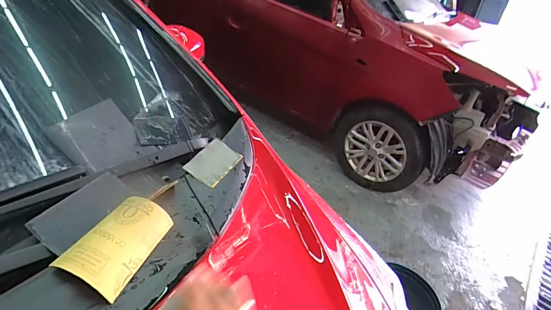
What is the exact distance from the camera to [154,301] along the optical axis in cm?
43.3

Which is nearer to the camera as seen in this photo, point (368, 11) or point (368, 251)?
point (368, 251)

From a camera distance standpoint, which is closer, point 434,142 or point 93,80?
point 93,80

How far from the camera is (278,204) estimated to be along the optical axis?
0.64m

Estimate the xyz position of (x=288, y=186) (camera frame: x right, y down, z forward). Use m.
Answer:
(0.029, 0.066, 0.690)

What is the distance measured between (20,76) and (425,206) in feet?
7.52

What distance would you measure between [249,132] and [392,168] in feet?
5.36

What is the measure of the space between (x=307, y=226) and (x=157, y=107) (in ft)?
1.41

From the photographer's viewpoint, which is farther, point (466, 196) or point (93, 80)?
point (466, 196)

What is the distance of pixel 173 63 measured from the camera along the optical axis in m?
0.85

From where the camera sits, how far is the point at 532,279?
6.056 ft

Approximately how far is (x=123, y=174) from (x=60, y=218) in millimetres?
120

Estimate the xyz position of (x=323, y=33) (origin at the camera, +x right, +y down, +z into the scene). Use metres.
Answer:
(0.351, -0.886, 2.370)

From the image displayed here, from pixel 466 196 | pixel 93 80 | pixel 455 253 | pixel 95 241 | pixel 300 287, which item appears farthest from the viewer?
pixel 466 196

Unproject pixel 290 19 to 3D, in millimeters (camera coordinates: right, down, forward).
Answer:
(114, -1037, 2481)

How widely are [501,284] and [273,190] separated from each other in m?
1.78

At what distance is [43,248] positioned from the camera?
474mm

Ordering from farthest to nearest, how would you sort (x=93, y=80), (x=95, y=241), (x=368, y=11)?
(x=368, y=11) > (x=93, y=80) > (x=95, y=241)

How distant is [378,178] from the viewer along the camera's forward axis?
2.24m

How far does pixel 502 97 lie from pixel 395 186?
96.9cm

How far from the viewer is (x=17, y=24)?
707 mm

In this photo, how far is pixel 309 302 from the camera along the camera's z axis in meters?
0.54

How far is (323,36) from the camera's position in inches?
93.76
